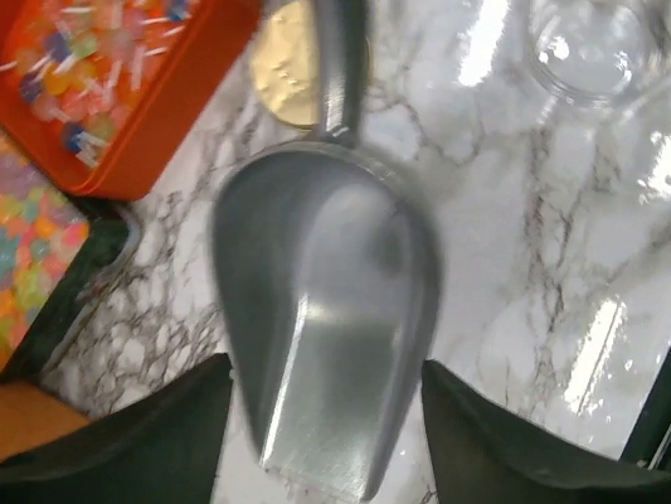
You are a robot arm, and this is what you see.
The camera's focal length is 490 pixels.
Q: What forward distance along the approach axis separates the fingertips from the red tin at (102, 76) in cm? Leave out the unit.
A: 29.3
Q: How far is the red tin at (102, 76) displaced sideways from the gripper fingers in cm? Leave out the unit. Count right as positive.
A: -17.7
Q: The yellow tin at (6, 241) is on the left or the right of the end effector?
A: left
